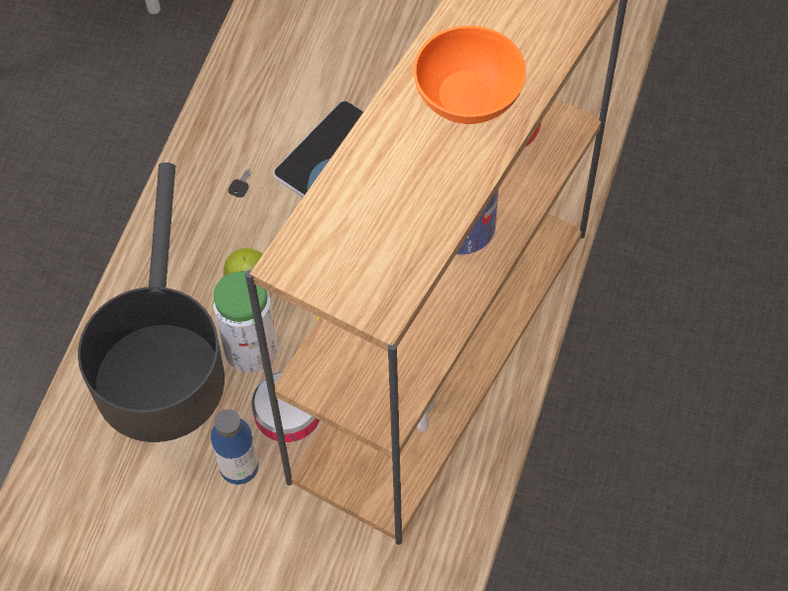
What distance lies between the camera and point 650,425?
9.589 ft

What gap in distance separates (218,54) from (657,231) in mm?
1209

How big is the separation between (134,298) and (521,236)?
1.658 feet

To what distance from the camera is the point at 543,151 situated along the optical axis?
5.960 feet

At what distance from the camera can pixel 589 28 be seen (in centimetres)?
158.8

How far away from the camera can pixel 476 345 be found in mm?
1976

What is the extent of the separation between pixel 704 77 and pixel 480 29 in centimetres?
187.0

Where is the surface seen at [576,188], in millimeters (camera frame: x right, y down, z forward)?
(245, -144, 2105)

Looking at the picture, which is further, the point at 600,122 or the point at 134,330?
the point at 134,330

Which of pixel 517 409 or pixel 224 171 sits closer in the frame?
pixel 517 409

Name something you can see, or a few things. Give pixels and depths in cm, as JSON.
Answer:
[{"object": "bottle", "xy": [233, 447], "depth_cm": 181.9}, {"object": "bowl", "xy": [469, 74], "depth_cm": 155.7}]

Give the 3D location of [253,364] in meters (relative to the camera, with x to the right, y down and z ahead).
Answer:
(-0.175, 0.087, 1.956)

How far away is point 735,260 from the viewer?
3.090 metres

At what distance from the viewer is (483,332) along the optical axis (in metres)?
1.985

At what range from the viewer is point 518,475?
1909mm

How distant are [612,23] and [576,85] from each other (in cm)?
12.3

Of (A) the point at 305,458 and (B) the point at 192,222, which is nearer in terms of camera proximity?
(A) the point at 305,458

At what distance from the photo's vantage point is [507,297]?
2008 mm
